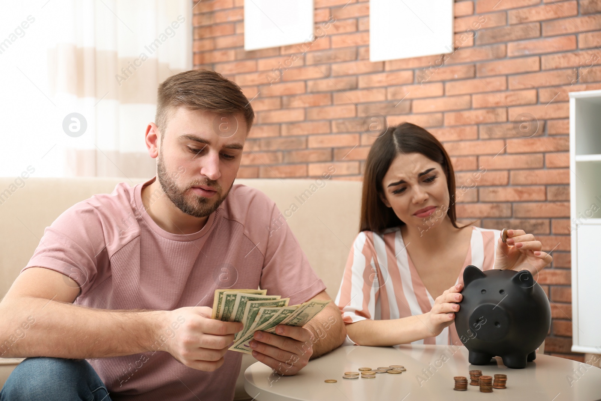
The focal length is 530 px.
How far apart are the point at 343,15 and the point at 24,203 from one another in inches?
90.1

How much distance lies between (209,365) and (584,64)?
2.65 metres

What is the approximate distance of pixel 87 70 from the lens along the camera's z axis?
3256 millimetres

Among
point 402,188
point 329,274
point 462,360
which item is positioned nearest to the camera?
point 462,360

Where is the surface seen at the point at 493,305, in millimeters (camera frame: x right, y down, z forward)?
(455, 249, 1257)

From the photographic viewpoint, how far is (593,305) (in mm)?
2490

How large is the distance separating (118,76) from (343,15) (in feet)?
5.04

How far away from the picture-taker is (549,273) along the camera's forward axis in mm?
2977

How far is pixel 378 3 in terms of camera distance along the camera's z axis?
343 centimetres

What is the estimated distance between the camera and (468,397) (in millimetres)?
1119

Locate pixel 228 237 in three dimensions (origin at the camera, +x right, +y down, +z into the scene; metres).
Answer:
(-0.23, 0.12, 1.69)

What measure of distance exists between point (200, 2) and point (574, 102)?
2814 millimetres

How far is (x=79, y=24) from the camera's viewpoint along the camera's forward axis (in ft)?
10.6

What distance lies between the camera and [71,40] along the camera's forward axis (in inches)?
124

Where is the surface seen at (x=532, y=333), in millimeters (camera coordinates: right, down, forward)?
(553, 318, 1270)

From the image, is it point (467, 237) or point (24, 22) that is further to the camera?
point (24, 22)

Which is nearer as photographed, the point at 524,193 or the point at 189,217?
the point at 189,217

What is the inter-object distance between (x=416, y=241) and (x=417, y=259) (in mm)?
73

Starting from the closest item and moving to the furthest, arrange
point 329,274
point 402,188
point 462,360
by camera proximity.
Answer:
point 462,360 < point 402,188 < point 329,274

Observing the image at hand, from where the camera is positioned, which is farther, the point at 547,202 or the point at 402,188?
the point at 547,202

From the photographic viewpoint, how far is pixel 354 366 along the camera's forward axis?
140cm

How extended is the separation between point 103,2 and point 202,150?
236cm

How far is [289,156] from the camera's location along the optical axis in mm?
3791
